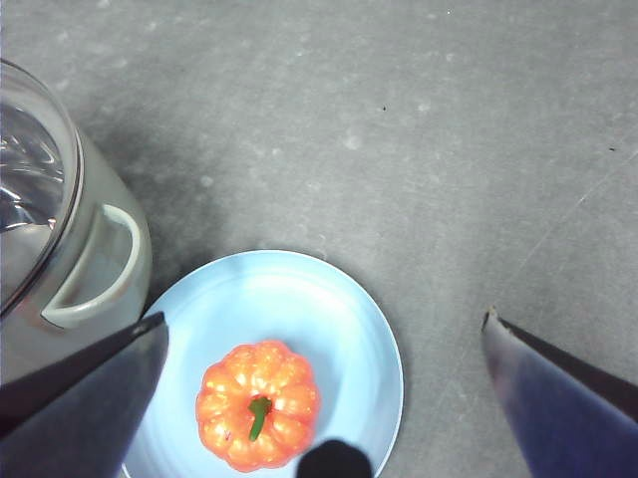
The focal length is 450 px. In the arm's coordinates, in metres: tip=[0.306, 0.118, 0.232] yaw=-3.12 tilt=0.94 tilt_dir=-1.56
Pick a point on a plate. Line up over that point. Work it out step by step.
Plate: at (299, 299)
Where the gripper would land: (317, 439)
Offset right in the picture: about -0.017 m
Offset up in the picture: about 0.101 m
Picture right, in the arm's axes = (cos(yaw), sin(yaw)) = (cos(-3.12), sin(-3.12)) = (-1.000, -0.022)
Picture up, in the arm's axes = (-sin(yaw), cos(yaw)) = (0.022, -1.000)
Move = offset right * picture right + offset up * picture up = -0.017 * (-1.000, -0.022) + 0.101 * (0.022, -1.000) = (0.019, -0.101) m
New position = tip + move = (0.306, 0.118) + (0.019, -0.101) = (0.325, 0.017) m
Length of the move = sqrt(0.019^2 + (-0.101)^2) = 0.103 m
Lined up before moving (within 0.02 m)? 0.103 >= 0.02, so no
